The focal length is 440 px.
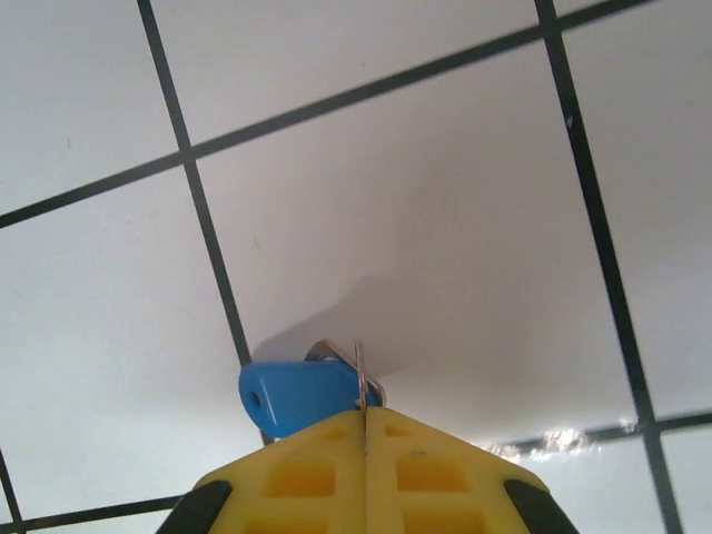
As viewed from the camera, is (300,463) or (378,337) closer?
(300,463)

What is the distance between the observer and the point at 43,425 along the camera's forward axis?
14.4cm

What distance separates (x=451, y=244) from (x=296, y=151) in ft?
0.157

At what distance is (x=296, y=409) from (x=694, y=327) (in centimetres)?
10.0

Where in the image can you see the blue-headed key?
[292,396]

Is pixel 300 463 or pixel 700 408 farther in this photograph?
pixel 700 408

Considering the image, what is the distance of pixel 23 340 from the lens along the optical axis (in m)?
0.142

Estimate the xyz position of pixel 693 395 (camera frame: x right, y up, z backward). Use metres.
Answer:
(0.082, -0.030, -0.105)

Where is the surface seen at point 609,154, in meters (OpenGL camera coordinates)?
(0.060, 0.028, -0.103)

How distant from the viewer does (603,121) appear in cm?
10.3

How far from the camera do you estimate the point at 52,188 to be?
0.441 ft

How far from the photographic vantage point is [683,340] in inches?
4.11

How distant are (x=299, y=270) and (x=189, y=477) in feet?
0.245

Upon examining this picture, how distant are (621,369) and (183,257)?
0.121 meters

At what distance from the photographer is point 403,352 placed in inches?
4.64

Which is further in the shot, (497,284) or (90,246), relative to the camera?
(90,246)

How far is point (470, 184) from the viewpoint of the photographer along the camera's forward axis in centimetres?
11.0

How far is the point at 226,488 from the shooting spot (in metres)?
0.062
